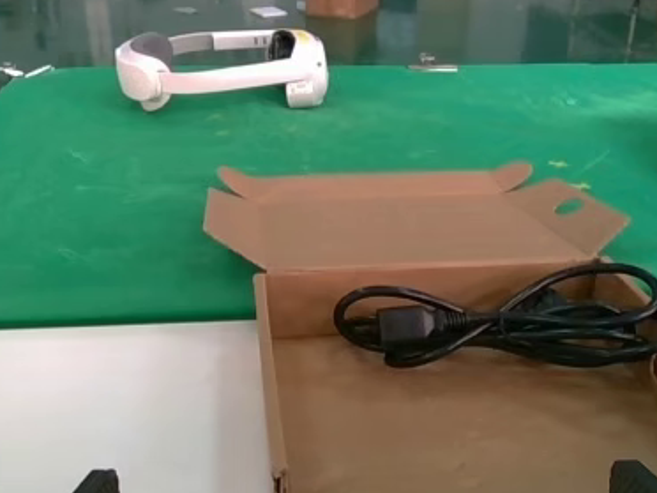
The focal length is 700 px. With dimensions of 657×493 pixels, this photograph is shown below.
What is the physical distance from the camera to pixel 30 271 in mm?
500

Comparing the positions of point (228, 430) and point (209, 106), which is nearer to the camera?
point (228, 430)

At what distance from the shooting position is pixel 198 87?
2.644ft

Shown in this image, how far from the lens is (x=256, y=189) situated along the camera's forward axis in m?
0.606

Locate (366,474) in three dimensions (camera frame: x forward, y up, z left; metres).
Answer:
(0.342, -0.108, -0.018)

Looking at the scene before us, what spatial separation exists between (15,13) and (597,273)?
14.719 feet

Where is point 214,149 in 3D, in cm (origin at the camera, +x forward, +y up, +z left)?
(71.7, 10.2, 11.9)

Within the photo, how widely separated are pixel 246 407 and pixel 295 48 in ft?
1.785

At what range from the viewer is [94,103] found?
2.784 ft

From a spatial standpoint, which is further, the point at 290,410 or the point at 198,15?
the point at 198,15

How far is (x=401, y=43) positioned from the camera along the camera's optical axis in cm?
369.4

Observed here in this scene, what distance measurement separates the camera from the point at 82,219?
0.573 m

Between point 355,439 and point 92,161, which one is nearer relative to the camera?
point 355,439

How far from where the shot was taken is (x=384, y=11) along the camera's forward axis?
14.144ft

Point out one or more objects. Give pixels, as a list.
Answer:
- white headset [223, 64]

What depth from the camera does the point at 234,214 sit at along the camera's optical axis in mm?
540

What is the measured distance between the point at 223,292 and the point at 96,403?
0.397 feet

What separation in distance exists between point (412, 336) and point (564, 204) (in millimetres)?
250
